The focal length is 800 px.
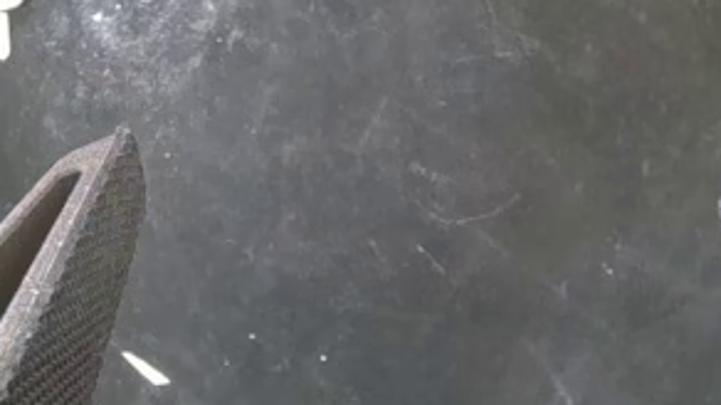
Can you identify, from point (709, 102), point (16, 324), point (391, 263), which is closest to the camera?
point (16, 324)

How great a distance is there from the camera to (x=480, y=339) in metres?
0.282

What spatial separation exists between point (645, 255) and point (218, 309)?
0.158 meters

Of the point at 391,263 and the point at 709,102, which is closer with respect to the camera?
the point at 709,102

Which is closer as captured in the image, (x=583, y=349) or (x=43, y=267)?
(x=43, y=267)

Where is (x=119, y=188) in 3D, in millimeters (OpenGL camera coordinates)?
(-36, 2, -120)

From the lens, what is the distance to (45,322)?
93mm

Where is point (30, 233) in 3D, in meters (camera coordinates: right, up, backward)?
(-0.043, -0.004, -0.105)

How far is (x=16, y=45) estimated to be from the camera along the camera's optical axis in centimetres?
33.8

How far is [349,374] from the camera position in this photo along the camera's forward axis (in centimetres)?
29.5

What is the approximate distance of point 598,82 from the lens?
0.272 m

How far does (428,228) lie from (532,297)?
0.044m

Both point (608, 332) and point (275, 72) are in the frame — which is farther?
point (275, 72)

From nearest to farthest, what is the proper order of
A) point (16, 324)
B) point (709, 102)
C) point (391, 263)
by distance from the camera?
point (16, 324), point (709, 102), point (391, 263)

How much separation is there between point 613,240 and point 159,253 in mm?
172

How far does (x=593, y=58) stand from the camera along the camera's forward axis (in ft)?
0.893

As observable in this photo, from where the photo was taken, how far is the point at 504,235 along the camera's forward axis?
28.0cm

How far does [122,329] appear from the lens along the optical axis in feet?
1.057

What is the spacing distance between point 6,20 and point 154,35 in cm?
7.1

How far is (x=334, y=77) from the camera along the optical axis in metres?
0.299

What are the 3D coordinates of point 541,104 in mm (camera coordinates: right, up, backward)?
(63, 34, -277)

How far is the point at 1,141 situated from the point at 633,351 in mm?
264
